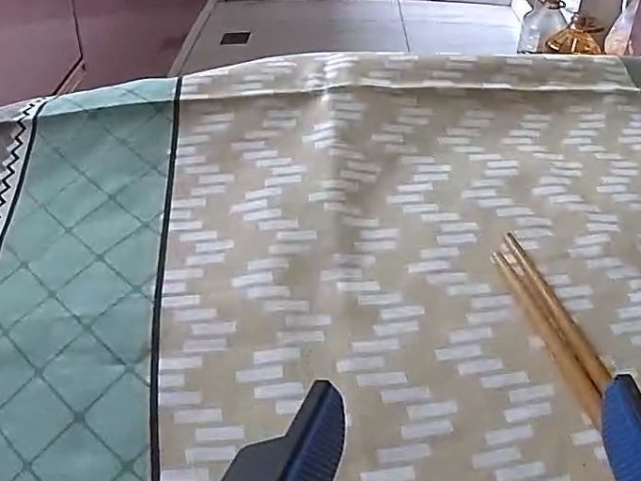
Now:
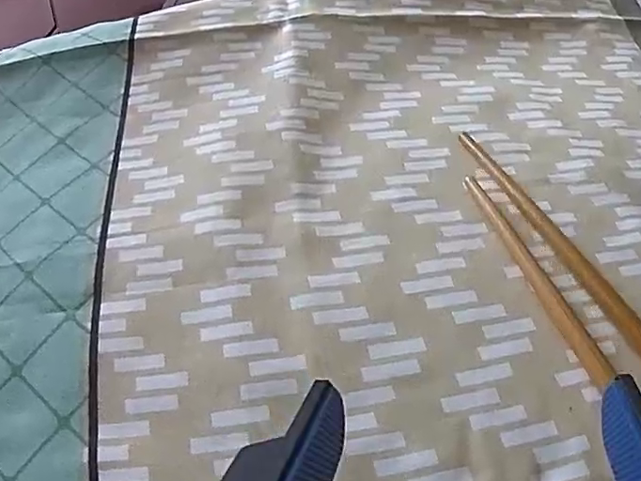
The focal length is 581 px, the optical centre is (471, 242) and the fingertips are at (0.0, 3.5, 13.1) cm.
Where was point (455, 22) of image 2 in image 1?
[483, 94]
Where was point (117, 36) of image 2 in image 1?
[162, 95]
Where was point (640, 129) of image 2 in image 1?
out of view
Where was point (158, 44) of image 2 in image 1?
[202, 107]
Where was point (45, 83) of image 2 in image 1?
[93, 137]
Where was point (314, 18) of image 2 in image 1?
[351, 88]
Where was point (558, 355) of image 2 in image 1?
[574, 417]
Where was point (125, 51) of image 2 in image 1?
[170, 111]
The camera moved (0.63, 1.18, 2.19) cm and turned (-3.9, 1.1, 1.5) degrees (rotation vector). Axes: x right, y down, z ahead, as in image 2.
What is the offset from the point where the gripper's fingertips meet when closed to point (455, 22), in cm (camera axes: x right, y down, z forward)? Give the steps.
Same point in image 1: (483, 94)
Lens distortion: too large to triangulate
Depth ~ 28.8 cm
Right of the camera ~ -0.8 cm
Down from the camera ~ -11.5 cm
Offset = (right, down, depth) - fingertips = (-0.8, -11.5, 28.8) - (0.0, 3.5, 13.1) = (-0.8, -15.0, 15.7) cm
Between the fingers? no
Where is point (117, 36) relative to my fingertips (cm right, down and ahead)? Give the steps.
Same point in image 1: (162, 95)
Lens distortion: too large to triangulate
Depth ~ 23.1 cm
Right of the camera ~ -17.3 cm
Down from the camera ~ -10.1 cm
Offset = (right, down, depth) - fingertips = (-17.3, -10.1, 23.1) - (0.0, 3.5, 13.1) = (-17.3, -13.6, 10.0) cm
Between the fingers? no
